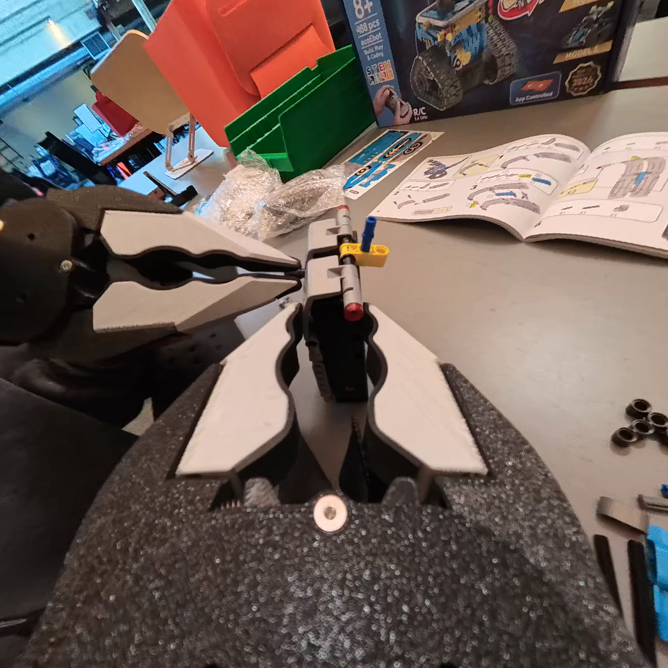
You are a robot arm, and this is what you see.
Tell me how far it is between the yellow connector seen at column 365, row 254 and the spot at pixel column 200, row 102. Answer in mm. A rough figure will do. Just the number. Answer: 884
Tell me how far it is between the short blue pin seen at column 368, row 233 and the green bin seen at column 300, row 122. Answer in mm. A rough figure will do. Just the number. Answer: 434
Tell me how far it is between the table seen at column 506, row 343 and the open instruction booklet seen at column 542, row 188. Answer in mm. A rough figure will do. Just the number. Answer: 160
